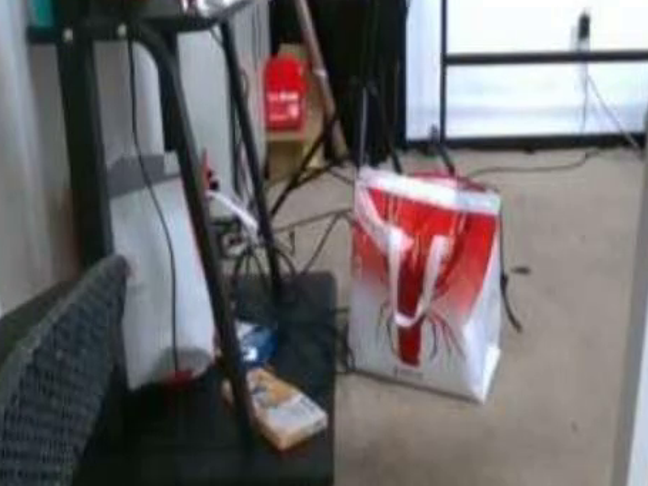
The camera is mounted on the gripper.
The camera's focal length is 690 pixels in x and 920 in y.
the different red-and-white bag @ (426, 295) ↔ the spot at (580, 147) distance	1.97 m
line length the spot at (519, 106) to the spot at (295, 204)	1.17 m
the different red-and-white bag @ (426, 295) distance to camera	1.33 m
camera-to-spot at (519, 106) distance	2.99 m
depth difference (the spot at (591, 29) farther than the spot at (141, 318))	1.79 m
